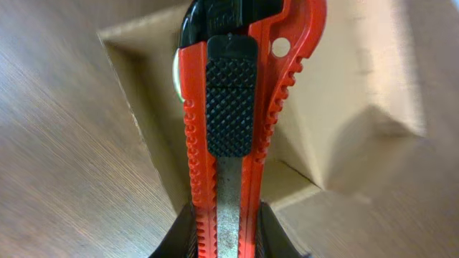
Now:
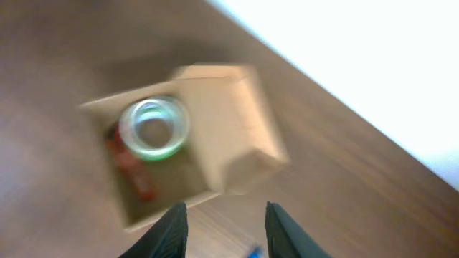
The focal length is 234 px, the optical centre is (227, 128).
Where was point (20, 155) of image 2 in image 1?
[10, 80]
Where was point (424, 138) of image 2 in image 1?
out of view
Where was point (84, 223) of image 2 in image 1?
[96, 188]
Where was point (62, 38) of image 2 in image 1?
out of view
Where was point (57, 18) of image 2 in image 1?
out of view
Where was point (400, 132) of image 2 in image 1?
out of view
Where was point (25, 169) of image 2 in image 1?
[19, 102]
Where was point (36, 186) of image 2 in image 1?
[34, 129]
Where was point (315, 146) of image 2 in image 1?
[431, 145]
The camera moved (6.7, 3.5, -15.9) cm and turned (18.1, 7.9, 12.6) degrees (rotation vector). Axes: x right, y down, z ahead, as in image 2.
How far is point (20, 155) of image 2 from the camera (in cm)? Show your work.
Same point in image 1: (10, 80)
Lens distortion: small
With the camera's turn undone = (10, 80) rotated by (-18.1, -7.9, -12.6) degrees = (-62, 214)
Disparity in x = -62 − 20 = -82 px
Pixels from centre = -62 − 227 = -289 px
Depth = (focal length × move right − pixels from centre × move ahead) ÷ disparity = (234 × 6.7 − (-289) × (-15.9)) ÷ (-82) = (1567.8 − 4595.1) ÷ (-82) = -3027.3 ÷ (-82) = 36.9 cm
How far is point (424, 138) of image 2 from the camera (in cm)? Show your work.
Same point in image 1: out of view, so can't triangulate
Depth by eye ≈ 53.4 cm
